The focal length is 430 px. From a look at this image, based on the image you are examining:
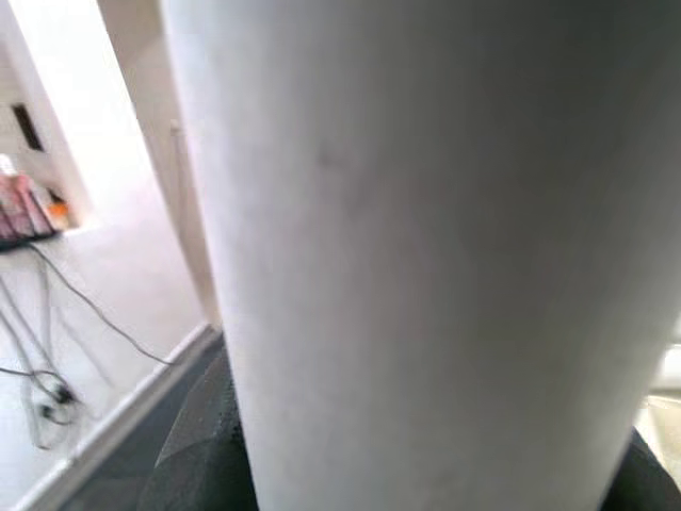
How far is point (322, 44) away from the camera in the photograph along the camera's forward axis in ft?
0.139

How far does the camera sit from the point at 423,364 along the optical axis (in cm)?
5.2

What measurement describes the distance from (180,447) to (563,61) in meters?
0.069

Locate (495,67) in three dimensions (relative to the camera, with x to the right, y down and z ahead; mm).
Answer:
(15, -18, 40)

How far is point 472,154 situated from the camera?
0.043 m

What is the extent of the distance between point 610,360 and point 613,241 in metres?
0.017

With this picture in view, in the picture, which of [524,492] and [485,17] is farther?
[524,492]

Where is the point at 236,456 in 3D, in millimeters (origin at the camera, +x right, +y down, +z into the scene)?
(-16, 30, 65)

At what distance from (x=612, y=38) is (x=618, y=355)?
0.037 metres

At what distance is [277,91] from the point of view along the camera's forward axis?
4.5 cm

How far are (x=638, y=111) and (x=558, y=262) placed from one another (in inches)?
0.66

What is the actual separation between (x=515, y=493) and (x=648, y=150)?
1.89 inches

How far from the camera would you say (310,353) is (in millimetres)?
55

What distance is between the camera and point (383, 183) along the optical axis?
4.5 centimetres

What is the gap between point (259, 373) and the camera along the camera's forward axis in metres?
0.060

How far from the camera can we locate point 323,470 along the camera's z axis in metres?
0.062

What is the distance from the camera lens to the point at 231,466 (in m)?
0.064

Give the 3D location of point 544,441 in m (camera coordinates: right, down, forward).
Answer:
(0.027, 0.025, 0.057)
